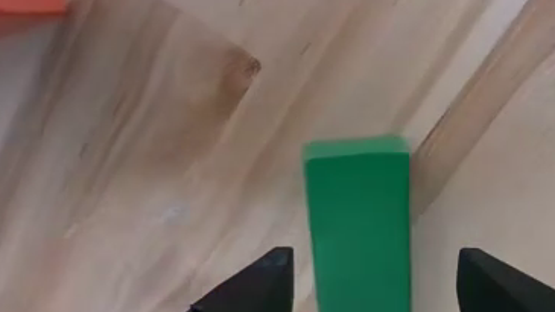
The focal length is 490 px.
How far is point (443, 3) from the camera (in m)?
0.118
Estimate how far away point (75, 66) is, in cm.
11.7
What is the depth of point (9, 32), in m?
0.110
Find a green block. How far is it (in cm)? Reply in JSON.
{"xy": [359, 267], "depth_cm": 12.2}
